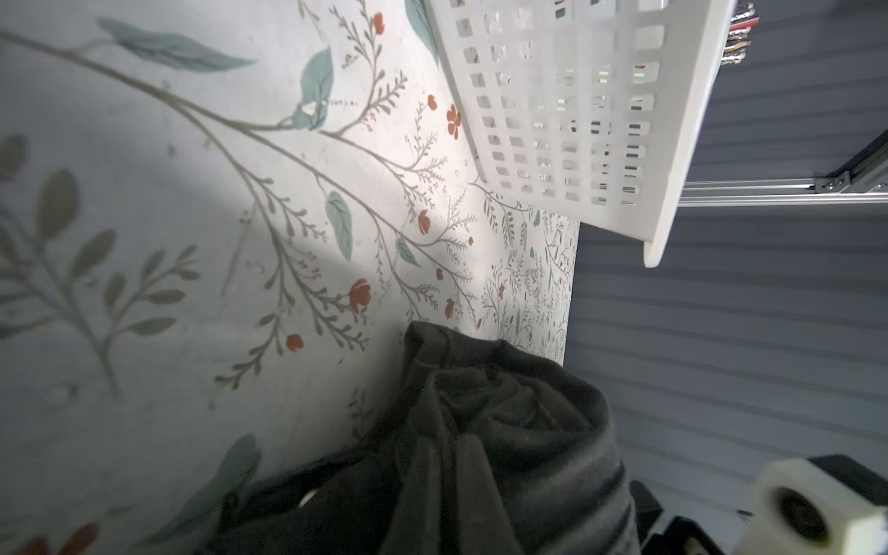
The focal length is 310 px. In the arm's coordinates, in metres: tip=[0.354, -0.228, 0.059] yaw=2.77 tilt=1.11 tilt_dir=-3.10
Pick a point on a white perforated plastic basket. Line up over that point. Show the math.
White perforated plastic basket: pixel (584, 79)
Where the gripper would land: (442, 452)
Offset right in the picture ≈ 0.058 m
Offset up in the picture ≈ 0.119 m
Picture right, in the arm's axes = (cos(yaw), sin(yaw)) = (cos(2.77), sin(2.77)) = (-0.932, 0.363)
Picture up, in the arm's axes = (-sin(yaw), cos(yaw)) = (-0.363, -0.932)
Move = offset right · picture right + offset up · picture up = 0.058 · (-0.932, 0.363) + 0.119 · (-0.363, -0.932) = (-0.097, -0.090) m
Target = tip + move = (0.354, -0.228) + (-0.097, -0.090) = (0.257, -0.318) m
Distance to move = √((-0.097)² + (-0.090)²) = 0.132 m
Lined up before moving (within 0.02 m)? 0.132 ≥ 0.02, so no
